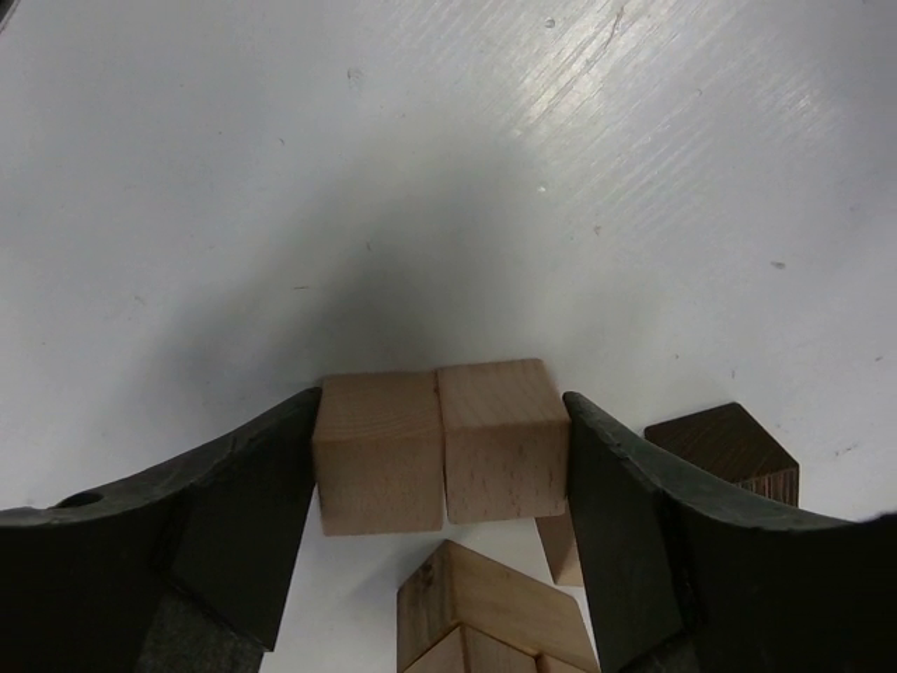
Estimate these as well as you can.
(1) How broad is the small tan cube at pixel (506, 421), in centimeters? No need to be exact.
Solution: 3 centimeters.
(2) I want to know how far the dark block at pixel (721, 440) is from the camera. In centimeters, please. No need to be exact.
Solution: 15 centimeters.
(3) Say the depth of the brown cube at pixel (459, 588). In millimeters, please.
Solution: 165 millimeters.
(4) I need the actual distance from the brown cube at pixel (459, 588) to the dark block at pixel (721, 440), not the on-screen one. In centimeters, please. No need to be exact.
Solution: 9 centimeters.
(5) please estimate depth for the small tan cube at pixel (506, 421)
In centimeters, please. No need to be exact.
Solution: 13 centimeters.
